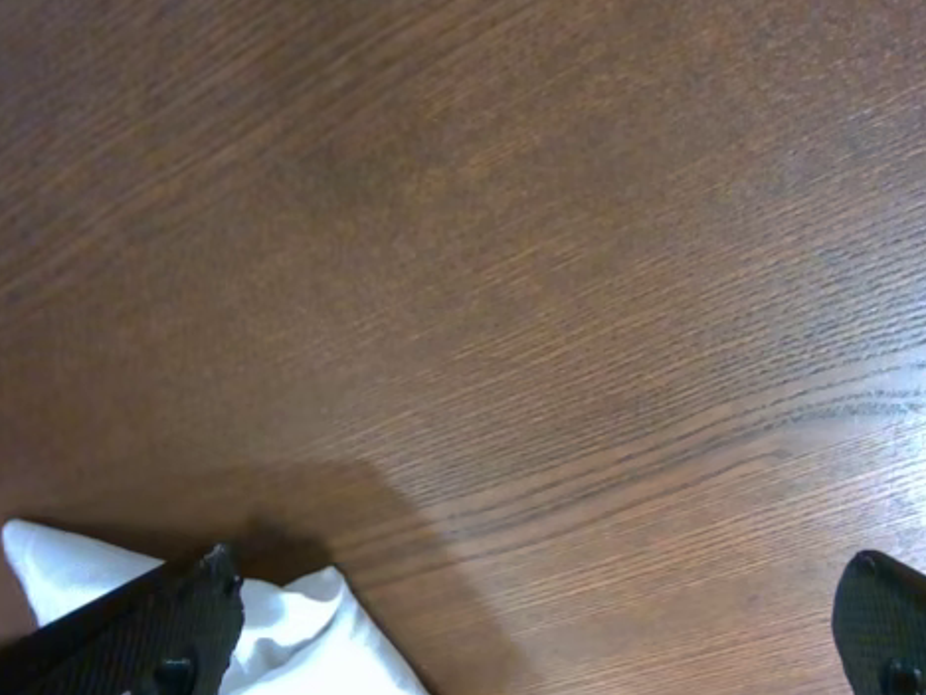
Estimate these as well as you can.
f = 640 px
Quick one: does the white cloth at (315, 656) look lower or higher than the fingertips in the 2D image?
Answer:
lower
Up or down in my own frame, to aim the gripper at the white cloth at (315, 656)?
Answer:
down
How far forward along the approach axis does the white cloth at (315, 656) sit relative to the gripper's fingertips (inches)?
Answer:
4.6 inches
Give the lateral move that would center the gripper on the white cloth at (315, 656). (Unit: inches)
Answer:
3.7 inches left
